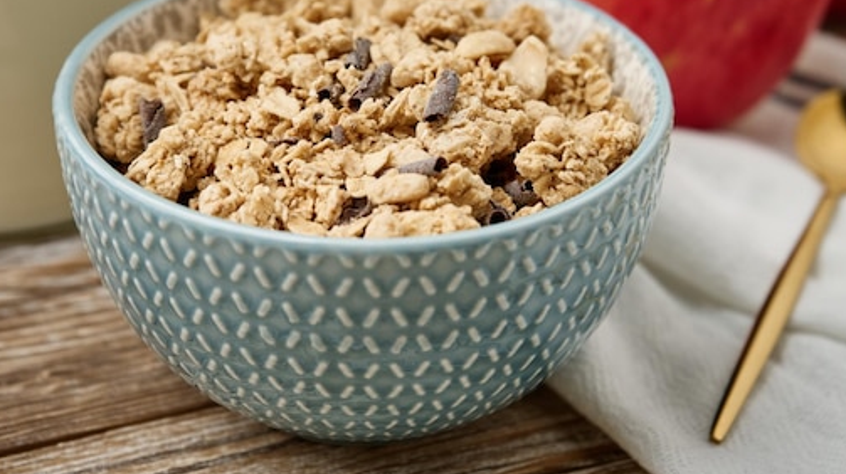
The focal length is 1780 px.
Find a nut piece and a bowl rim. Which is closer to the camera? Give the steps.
Nut piece: at (485, 44), depth ≈ 36.7 cm
Bowl rim: at (320, 241), depth ≈ 30.8 cm
Compare the depths: 30.8 < 36.7
Answer: bowl rim
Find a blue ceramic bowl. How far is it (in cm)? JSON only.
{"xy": [362, 291], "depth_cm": 31.2}
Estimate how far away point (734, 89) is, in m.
0.484
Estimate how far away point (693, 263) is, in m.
0.412
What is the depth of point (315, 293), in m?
0.313
